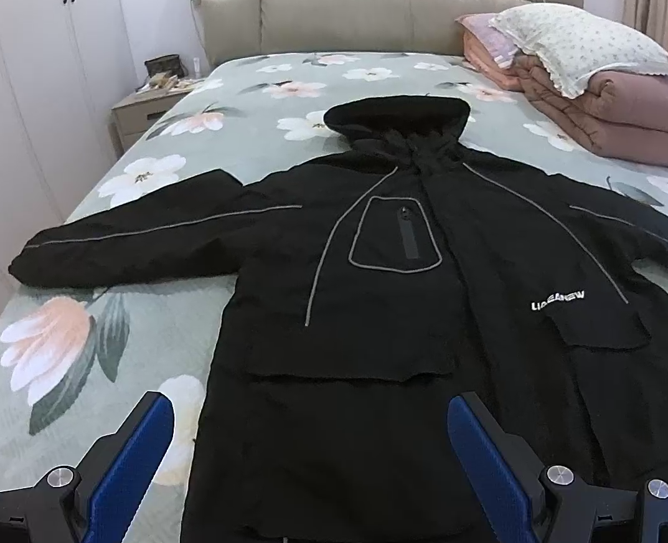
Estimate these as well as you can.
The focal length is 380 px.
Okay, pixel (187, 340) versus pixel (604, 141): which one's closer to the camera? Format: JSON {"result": "pixel (187, 340)"}
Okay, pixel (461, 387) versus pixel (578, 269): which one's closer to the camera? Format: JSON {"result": "pixel (461, 387)"}
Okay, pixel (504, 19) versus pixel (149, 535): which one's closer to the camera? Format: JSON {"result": "pixel (149, 535)"}
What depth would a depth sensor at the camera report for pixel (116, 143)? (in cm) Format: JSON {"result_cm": 162.6}
